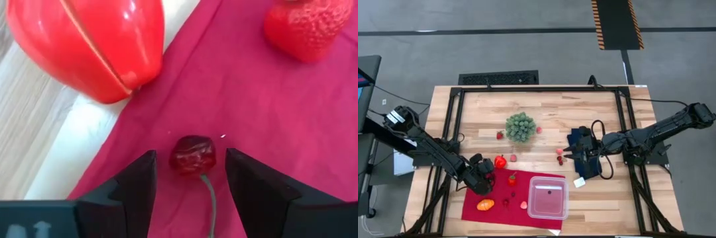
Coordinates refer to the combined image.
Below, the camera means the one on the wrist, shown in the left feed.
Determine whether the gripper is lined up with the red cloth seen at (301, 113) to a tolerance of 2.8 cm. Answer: No
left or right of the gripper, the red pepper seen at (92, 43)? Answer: Left
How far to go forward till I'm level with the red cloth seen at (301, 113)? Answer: 24 mm
